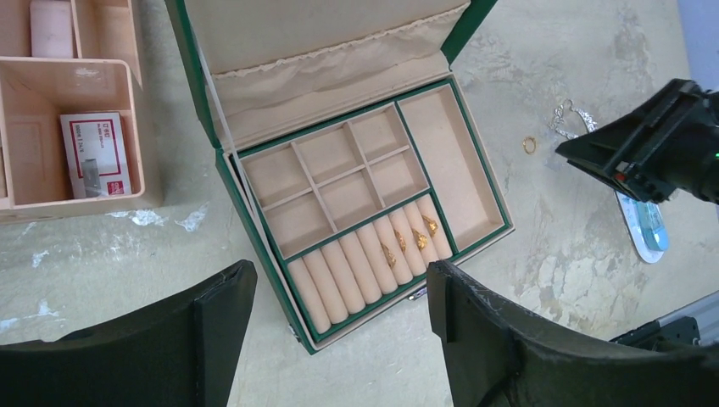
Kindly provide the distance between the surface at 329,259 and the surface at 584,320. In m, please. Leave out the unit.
0.375
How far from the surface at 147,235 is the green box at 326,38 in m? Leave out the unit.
0.208
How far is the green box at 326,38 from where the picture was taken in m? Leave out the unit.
0.240
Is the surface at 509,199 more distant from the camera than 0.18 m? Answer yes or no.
yes
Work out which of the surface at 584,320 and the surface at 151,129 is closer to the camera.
surface at 151,129
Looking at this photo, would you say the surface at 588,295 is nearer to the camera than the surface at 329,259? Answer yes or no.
no
